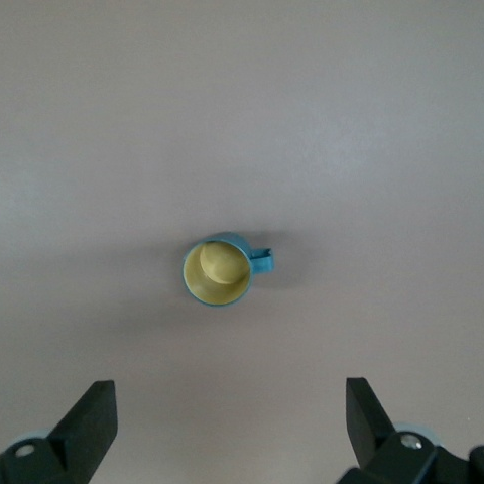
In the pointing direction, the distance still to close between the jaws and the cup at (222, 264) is 378 millimeters.
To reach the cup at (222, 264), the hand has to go left.
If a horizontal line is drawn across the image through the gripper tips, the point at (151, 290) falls above it.
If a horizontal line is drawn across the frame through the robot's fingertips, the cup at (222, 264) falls above it.
